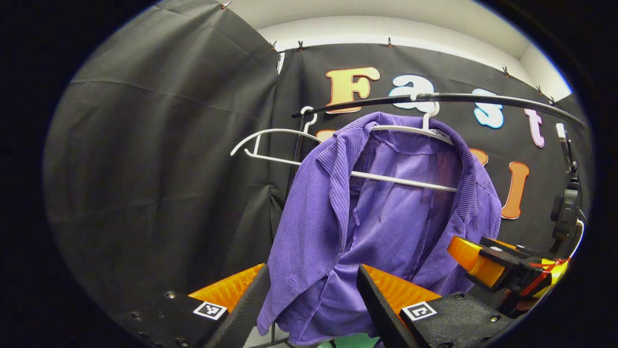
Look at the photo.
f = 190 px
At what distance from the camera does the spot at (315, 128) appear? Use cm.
about 83.5 centimetres
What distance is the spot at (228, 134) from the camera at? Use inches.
about 27.7 inches
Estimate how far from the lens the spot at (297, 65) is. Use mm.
about 942 millimetres
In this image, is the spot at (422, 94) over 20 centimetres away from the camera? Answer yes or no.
yes
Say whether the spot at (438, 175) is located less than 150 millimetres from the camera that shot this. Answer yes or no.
no
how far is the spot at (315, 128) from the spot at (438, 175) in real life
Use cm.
about 64.5 centimetres
